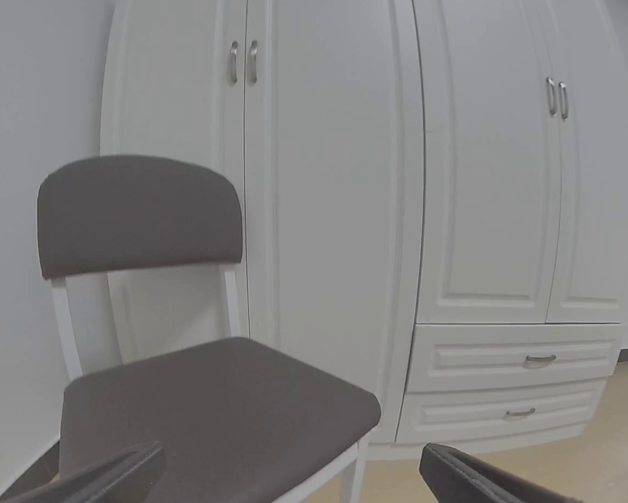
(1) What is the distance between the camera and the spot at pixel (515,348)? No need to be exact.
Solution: The depth of the spot at pixel (515,348) is 64 cm.
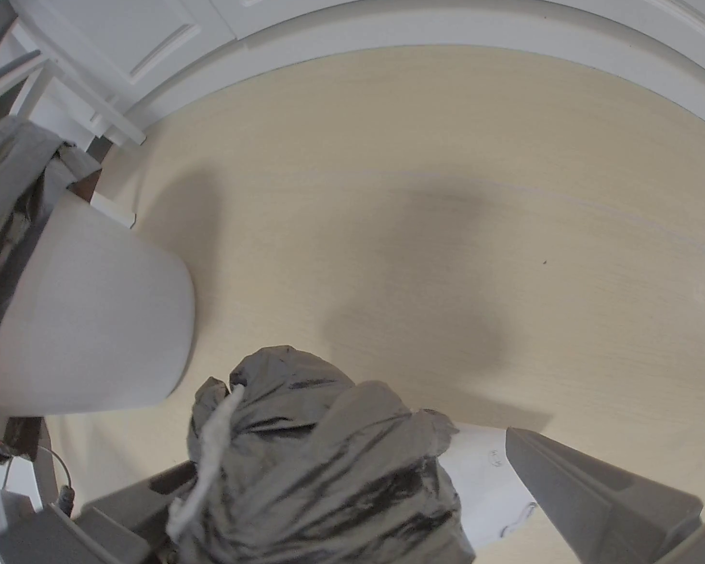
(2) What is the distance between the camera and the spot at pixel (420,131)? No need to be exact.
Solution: The depth of the spot at pixel (420,131) is 21 cm.
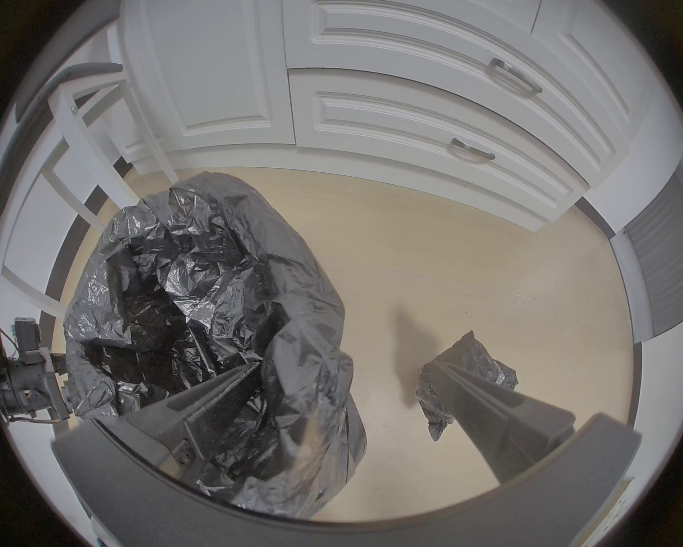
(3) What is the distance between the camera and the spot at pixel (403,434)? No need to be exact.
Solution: The depth of the spot at pixel (403,434) is 24 cm.
